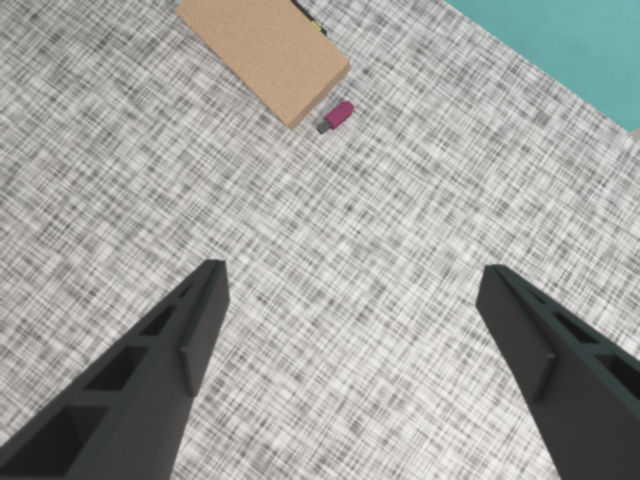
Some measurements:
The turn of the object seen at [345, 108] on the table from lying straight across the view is 42°.
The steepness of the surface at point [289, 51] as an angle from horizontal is 14°.
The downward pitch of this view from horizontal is 82°.
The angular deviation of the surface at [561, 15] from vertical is 0°.
